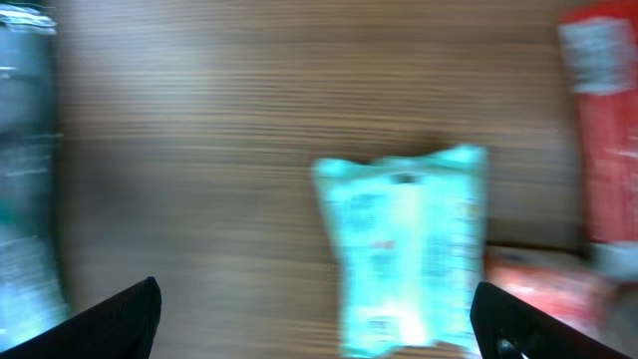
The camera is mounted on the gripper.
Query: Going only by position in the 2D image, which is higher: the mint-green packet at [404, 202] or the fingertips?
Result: the mint-green packet at [404, 202]
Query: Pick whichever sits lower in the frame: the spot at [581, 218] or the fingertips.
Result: the fingertips
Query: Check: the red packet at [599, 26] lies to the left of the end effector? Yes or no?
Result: no
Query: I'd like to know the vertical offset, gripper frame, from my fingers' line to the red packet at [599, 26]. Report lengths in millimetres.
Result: 74 mm up
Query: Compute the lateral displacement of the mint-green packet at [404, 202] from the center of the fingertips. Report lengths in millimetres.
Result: 43 mm to the right
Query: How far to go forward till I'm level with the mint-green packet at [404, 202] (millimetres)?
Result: approximately 67 mm
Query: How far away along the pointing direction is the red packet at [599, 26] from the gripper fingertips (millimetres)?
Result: approximately 90 mm
